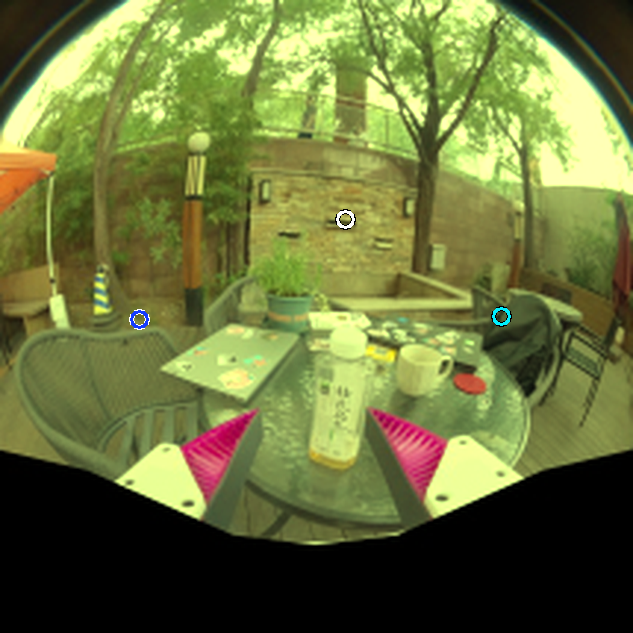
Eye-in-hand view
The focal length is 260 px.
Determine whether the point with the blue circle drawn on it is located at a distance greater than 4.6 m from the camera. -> No
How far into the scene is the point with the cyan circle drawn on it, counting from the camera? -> Around 0.8 m
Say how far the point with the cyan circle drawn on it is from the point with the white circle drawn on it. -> Around 3.2 m
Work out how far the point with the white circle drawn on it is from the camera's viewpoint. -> Around 3.6 m
